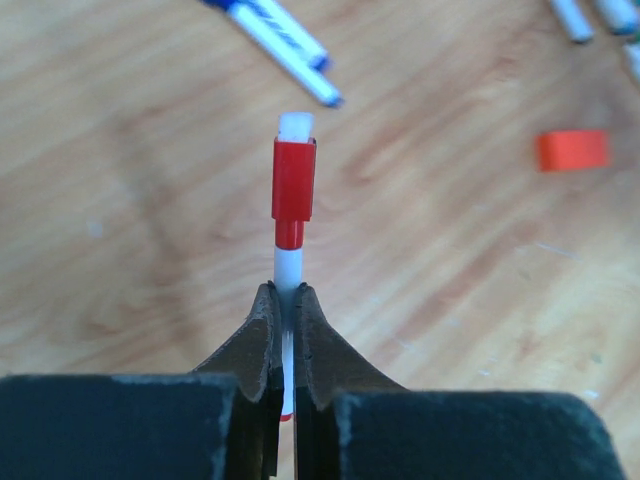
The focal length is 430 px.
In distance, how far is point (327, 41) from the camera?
0.243 m

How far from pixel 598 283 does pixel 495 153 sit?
125mm

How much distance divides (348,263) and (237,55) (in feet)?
0.411

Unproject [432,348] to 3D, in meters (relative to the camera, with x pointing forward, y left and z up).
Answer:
(0.262, -0.067, -0.065)

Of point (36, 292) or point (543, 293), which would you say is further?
point (543, 293)

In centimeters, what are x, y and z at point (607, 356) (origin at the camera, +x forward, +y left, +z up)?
(31.8, -20.5, -8.3)

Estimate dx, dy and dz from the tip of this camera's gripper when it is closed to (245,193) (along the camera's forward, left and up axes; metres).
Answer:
(0.073, 0.028, 0.043)

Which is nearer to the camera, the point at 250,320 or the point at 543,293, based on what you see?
the point at 250,320

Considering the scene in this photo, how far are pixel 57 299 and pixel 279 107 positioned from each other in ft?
0.473

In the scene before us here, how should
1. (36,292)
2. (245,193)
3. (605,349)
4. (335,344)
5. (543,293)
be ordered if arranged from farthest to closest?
1. (605,349)
2. (543,293)
3. (245,193)
4. (36,292)
5. (335,344)

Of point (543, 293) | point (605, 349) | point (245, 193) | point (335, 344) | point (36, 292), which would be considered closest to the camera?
point (335, 344)

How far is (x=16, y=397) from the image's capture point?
0.032 meters

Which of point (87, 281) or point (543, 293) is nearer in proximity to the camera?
point (87, 281)

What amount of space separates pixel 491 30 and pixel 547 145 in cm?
8.4

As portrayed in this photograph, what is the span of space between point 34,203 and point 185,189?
2.63 inches

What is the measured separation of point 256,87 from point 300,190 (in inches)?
4.95

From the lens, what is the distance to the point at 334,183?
0.241m

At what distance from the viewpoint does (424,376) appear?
0.259 meters

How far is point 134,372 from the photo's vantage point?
0.200 m

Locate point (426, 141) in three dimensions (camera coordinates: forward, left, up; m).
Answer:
(0.266, -0.064, 0.059)

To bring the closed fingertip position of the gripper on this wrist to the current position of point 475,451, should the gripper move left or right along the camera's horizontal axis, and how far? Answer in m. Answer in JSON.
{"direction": "right", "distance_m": 0.022}

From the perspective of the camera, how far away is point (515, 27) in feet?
0.973

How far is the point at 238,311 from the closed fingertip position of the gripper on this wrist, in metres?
0.078

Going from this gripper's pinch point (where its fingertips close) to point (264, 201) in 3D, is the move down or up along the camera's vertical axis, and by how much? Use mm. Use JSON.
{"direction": "up", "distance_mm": 39}

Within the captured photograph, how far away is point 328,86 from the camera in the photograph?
0.761 ft

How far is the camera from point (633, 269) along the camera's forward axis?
33.2 centimetres

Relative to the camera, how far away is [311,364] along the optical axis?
8.2cm
